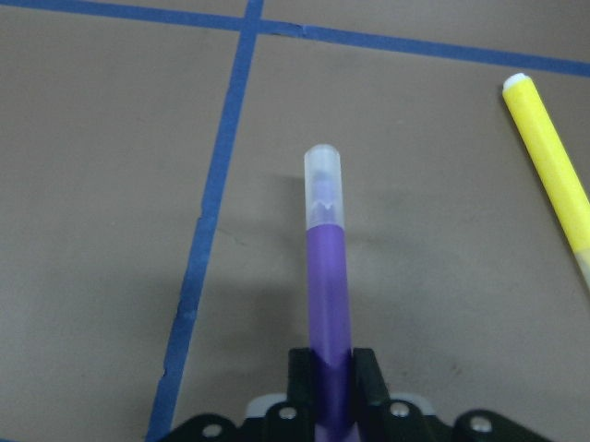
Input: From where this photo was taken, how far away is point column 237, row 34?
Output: Depth: 27.2 cm.
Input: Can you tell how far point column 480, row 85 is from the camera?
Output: I'd say 26.6 cm.
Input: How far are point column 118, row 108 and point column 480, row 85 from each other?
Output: I get 22.1 cm.
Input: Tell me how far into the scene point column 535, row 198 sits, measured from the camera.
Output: 24.4 cm, roughly.
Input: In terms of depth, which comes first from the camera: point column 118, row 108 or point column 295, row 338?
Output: point column 295, row 338
